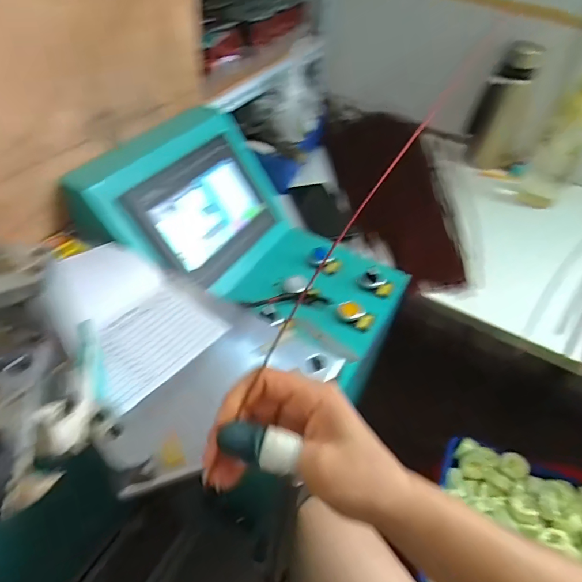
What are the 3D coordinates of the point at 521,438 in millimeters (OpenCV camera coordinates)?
(604, 388, 1183)

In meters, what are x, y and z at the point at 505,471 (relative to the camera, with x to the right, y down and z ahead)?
(0.327, 0.275, 0.689)

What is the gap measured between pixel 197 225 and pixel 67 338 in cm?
38.0

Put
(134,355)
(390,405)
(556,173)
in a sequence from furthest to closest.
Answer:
(390,405) → (556,173) → (134,355)

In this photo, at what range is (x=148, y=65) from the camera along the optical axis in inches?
22.23

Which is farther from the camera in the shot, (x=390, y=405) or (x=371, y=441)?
(x=390, y=405)

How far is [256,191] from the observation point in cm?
67.8

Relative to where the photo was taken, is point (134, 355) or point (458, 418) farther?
point (458, 418)

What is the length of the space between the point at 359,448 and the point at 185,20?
0.56 m

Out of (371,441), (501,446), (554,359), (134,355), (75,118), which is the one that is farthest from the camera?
(501,446)

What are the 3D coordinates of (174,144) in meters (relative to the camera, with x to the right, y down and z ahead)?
(-0.152, -0.192, 0.592)

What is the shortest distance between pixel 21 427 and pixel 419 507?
24.5 centimetres

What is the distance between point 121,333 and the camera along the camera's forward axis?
0.43 meters

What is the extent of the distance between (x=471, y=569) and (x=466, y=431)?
3.363 ft

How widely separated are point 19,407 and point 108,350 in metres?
0.15

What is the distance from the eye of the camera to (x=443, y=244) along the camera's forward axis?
75.1 centimetres

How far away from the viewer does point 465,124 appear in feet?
3.16

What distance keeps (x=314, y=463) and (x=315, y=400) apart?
39mm

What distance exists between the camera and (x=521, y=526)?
60.9cm

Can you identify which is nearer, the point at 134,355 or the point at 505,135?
the point at 134,355

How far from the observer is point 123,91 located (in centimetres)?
54.9

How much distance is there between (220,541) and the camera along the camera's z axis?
3.534 feet

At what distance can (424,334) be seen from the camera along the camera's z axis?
4.198ft
